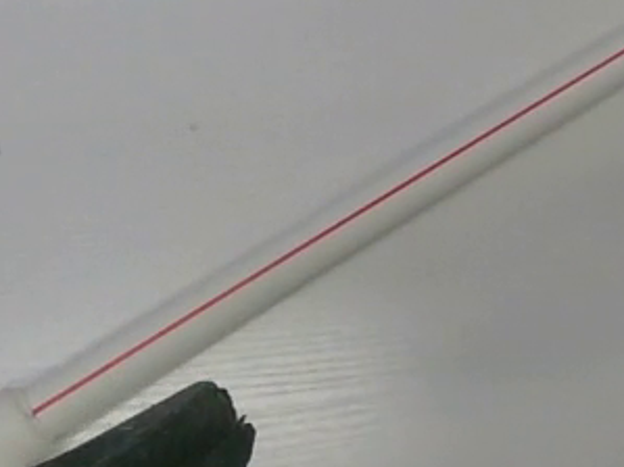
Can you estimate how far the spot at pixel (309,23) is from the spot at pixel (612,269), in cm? 21.0 cm
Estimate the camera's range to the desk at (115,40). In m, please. 0.492 m
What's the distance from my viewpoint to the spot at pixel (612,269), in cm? 47.5 cm
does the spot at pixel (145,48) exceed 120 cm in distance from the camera no
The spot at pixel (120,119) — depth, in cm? 48.1 cm
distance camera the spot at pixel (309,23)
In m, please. 0.501 m
